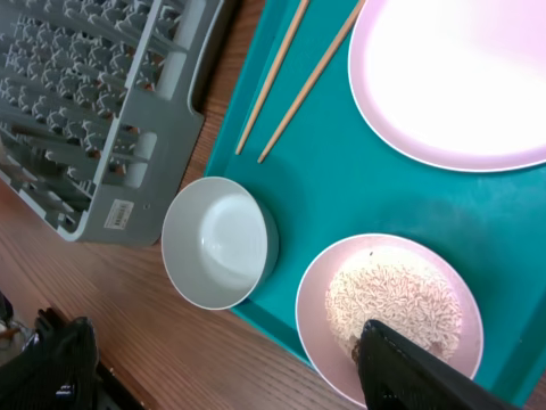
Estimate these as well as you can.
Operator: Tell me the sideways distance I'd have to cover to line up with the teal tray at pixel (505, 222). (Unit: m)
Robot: 0.190 metres to the right
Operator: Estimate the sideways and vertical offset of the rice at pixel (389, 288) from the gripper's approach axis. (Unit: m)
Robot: 0.125 metres to the right and 0.105 metres down
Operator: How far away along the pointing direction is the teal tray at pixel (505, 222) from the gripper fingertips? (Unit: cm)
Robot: 15.1 centimetres
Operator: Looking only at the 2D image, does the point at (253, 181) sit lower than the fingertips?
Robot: no
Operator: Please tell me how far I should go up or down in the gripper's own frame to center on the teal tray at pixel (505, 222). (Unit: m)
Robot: 0.044 metres down
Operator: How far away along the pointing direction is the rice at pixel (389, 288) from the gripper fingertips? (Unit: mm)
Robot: 158 millimetres
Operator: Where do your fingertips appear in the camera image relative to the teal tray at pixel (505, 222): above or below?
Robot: below
